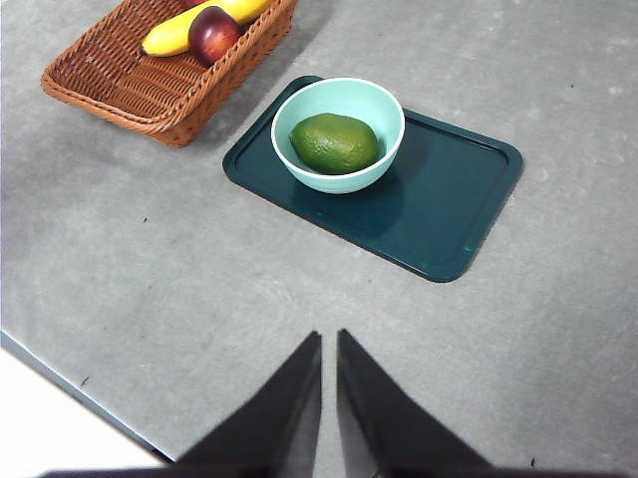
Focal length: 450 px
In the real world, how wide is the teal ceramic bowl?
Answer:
Roughly 0.116 m.
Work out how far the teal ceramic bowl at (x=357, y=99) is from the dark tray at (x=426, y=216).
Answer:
Roughly 0.133 m.
